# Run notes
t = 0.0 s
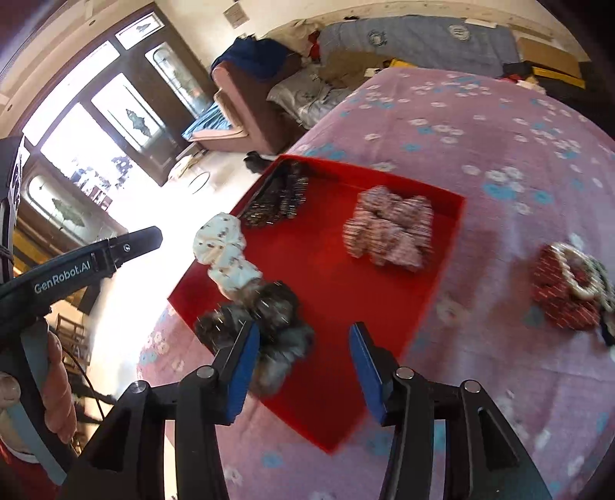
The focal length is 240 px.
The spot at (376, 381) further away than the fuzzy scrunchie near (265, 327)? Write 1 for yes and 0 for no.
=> 0
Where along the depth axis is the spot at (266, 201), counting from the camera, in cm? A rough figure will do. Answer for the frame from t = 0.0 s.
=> 25 cm
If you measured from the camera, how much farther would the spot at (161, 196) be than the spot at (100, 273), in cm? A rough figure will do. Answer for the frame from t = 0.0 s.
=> 249 cm
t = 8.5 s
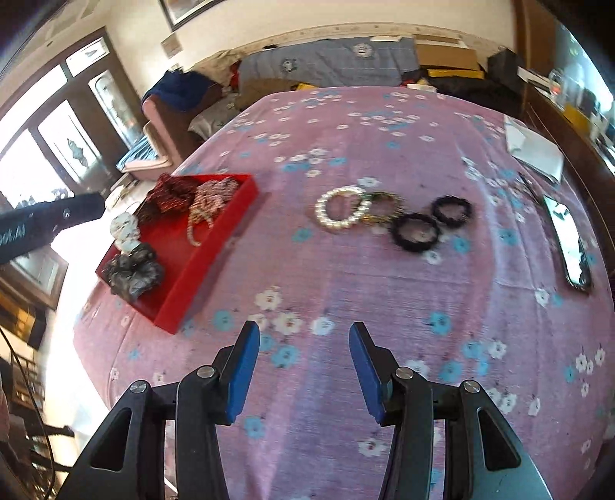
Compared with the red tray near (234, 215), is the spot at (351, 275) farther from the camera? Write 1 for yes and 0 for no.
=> 0
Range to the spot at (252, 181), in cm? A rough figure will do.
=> 32 cm
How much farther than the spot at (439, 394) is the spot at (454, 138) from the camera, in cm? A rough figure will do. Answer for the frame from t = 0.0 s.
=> 18 cm
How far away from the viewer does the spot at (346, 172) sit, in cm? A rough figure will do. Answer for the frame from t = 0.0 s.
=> 25 cm
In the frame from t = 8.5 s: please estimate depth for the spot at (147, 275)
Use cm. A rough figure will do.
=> 26 cm
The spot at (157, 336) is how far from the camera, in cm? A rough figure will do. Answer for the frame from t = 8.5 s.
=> 24 cm
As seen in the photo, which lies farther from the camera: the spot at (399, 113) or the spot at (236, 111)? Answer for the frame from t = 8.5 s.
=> the spot at (236, 111)
